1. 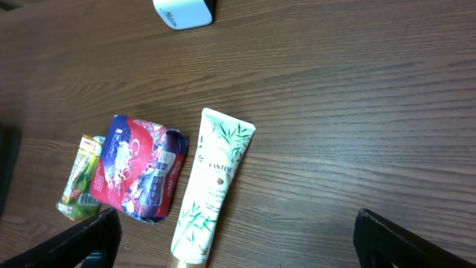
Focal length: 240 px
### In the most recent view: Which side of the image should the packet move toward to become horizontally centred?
right

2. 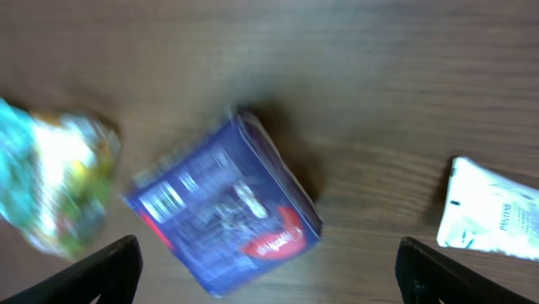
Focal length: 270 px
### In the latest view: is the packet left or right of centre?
right

